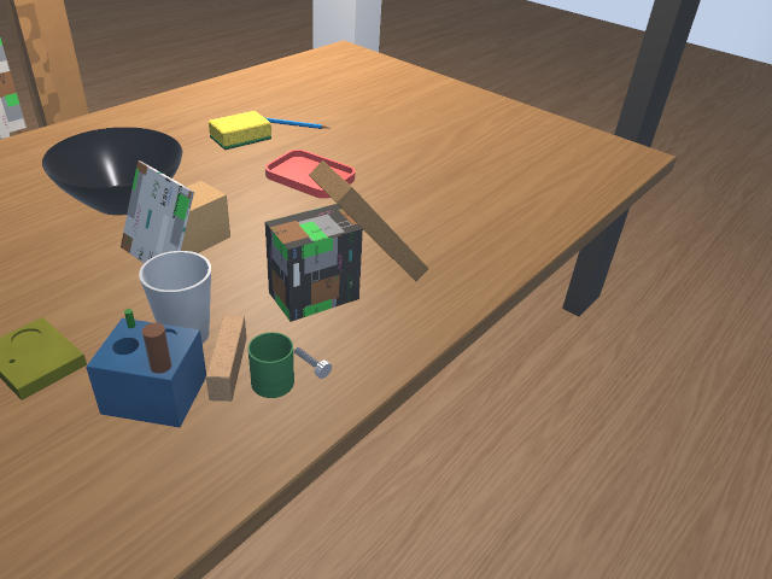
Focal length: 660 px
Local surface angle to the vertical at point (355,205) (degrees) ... 0 degrees
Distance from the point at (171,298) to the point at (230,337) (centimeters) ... 7.3 cm
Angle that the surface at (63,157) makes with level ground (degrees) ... 61 degrees
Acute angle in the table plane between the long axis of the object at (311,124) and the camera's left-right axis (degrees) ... 8 degrees
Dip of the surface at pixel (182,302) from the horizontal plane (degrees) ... 83 degrees
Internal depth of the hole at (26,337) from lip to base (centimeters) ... 0.3 cm
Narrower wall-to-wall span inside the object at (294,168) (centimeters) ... 8.5 cm
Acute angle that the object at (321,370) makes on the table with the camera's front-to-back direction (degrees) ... 51 degrees
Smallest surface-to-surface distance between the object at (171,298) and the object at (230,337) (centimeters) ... 1.6 cm
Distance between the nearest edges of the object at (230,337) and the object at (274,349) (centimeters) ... 1.5 cm
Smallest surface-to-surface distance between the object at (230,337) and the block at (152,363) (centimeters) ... 0.9 cm
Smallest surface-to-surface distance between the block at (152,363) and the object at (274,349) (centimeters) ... 4.7 cm
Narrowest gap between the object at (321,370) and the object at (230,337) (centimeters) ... 5.6 cm
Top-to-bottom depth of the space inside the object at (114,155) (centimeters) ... 7.0 cm
